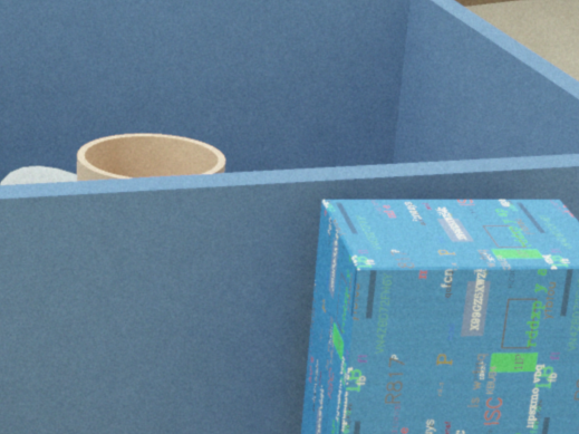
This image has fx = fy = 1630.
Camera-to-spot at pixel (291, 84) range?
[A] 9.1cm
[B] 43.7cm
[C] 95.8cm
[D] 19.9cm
[C] 95.8cm
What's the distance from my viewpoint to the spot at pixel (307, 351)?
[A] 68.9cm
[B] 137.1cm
[A] 68.9cm
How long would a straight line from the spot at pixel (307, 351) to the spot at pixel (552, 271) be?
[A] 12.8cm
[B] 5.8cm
[A] 12.8cm
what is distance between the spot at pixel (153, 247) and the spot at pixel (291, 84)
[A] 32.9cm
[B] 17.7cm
[A] 32.9cm
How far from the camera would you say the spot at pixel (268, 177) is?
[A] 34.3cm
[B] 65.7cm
[B] 65.7cm
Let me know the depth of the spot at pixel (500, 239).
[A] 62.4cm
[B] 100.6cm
[A] 62.4cm
